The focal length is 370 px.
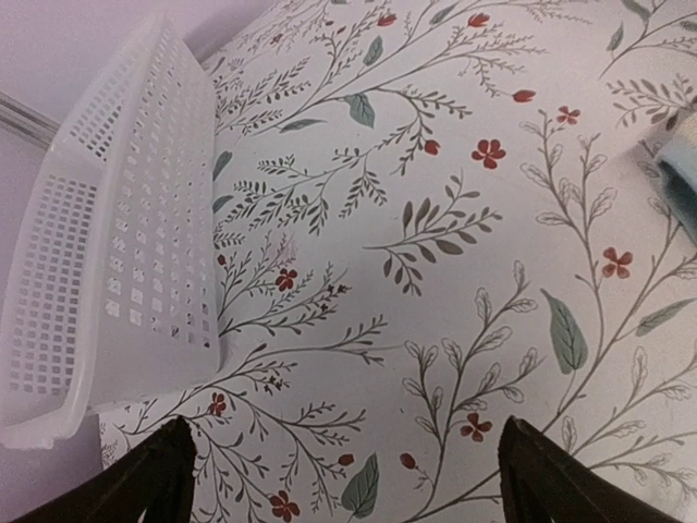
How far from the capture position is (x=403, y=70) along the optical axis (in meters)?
0.21

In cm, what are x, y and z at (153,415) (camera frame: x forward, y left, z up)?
(24.0, 14.7, -12.1)

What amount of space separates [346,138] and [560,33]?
0.14 metres

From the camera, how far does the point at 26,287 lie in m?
0.27

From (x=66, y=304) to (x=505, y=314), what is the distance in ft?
1.26

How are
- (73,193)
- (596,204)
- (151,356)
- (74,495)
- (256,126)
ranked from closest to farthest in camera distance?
(74,495), (596,204), (151,356), (256,126), (73,193)

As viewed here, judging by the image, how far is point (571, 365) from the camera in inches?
4.75

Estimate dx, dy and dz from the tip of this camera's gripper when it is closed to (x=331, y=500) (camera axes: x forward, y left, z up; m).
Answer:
(0.058, 0.007, -0.065)

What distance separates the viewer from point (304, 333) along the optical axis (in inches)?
7.49

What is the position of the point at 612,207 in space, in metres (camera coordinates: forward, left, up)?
(0.128, -0.112, 0.021)

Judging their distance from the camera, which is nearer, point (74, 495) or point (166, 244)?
point (74, 495)

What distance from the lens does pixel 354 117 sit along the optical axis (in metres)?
0.22

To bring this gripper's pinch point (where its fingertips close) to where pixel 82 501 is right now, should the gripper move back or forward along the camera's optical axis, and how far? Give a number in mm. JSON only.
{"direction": "back", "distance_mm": 45}

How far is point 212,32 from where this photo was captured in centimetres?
38.0

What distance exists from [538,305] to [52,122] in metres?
0.60

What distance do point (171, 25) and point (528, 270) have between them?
31.6 centimetres

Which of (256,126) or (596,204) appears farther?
(256,126)

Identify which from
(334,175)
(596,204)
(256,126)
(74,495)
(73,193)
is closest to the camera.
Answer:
(74,495)

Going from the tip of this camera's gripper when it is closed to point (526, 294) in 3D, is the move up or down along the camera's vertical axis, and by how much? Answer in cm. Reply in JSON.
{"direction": "up", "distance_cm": 3.6}

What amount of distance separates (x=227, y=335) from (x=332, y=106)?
0.536ft

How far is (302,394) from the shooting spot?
17.9 centimetres

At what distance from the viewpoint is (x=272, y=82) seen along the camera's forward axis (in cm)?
28.6

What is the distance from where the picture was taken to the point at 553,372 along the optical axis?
0.12 metres

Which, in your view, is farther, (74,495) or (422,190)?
(422,190)

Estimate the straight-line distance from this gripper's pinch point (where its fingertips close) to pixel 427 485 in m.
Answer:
0.07

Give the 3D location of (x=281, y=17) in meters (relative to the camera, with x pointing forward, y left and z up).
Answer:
(0.327, 0.066, 0.246)

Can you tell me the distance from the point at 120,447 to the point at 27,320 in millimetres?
149
